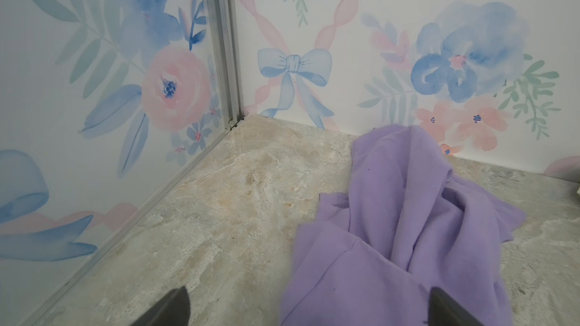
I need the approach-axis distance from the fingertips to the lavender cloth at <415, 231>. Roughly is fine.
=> 4 in along the approach axis.
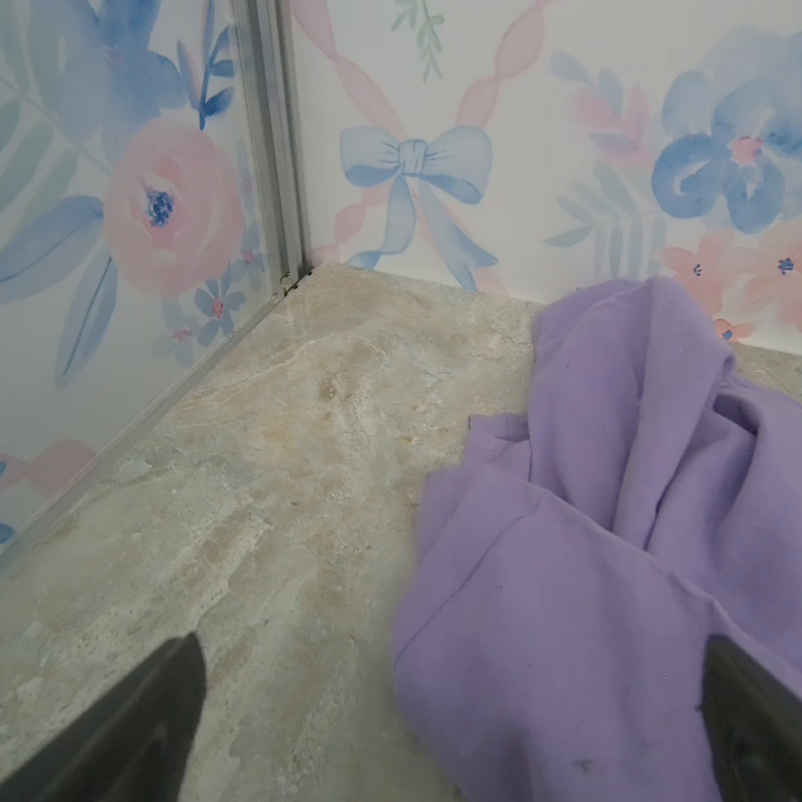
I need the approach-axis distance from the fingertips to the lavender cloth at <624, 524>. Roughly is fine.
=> 4 in along the approach axis.
